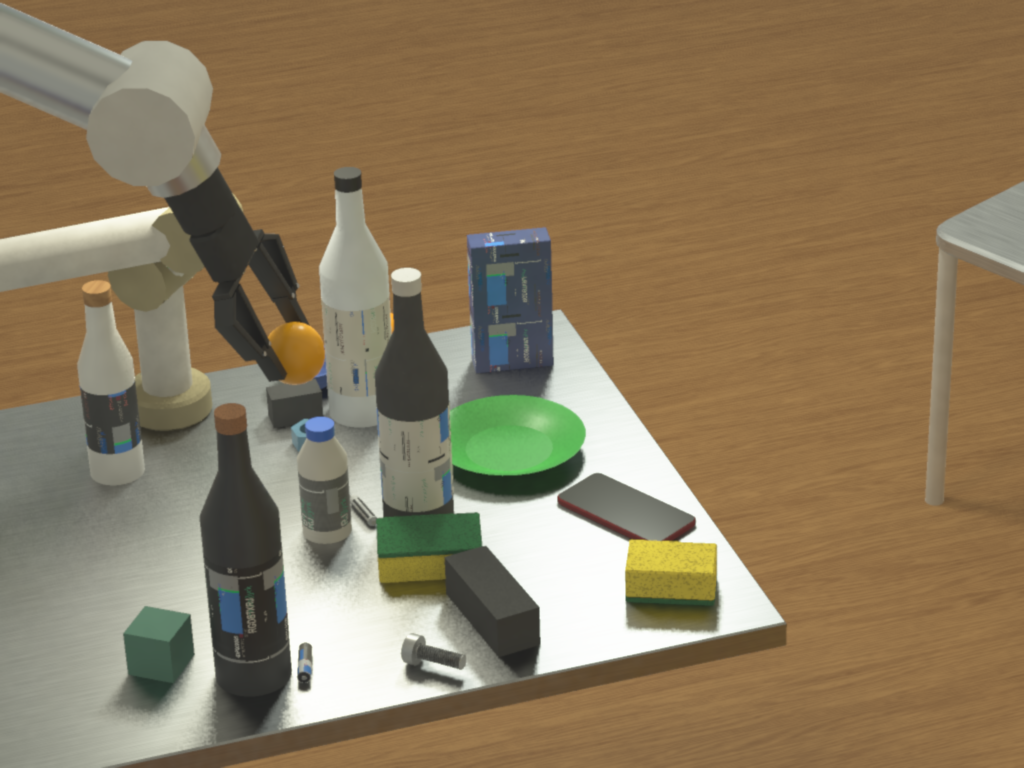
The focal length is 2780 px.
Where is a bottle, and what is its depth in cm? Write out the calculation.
Pixel: (244, 568)
Opposite edges: (203, 553), (281, 545)
Size in pixels = √((281 - 203)² + (553 - 545)²) = 78 px
Actual size ≈ 7.4 cm
Distance = focal length × actual size / size in pixels = 2780 × 7.4 / 78 = 263.7 cm
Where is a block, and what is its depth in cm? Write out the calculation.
Pixel: (294, 403)
Opposite edges: (268, 408), (321, 399)
Size in pixels = √((321 - 268)² + (408 - 399)²) = 54 px
Actual size ≈ 6.1 cm
Distance = focal length × actual size / size in pixels = 2780 × 6.1 / 54 = 314.0 cm
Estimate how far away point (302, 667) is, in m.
2.724
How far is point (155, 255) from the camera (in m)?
3.027
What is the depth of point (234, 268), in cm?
264.3
